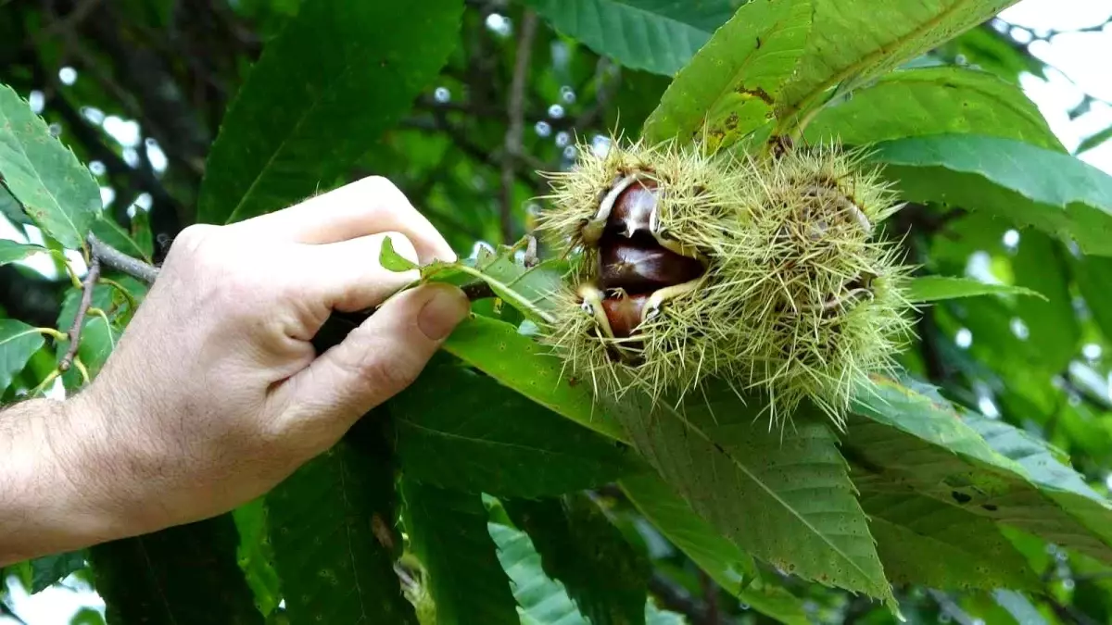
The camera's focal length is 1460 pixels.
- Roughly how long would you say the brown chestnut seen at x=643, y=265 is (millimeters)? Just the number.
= 32
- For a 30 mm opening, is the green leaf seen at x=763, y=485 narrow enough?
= no
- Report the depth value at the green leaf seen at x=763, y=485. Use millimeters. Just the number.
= 481
